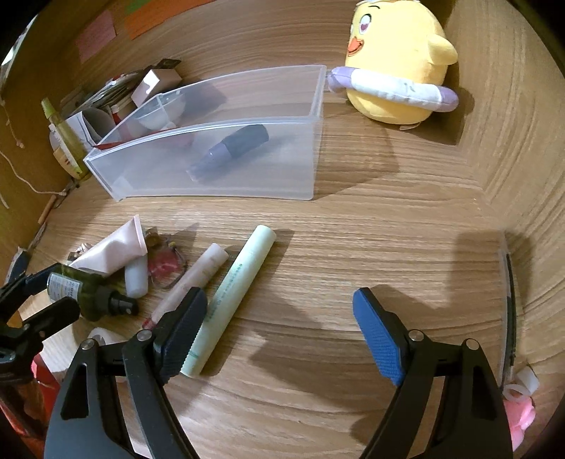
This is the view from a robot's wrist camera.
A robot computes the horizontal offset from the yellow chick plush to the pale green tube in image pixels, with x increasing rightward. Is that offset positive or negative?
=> negative
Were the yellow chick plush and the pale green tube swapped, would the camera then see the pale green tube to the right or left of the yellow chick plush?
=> right
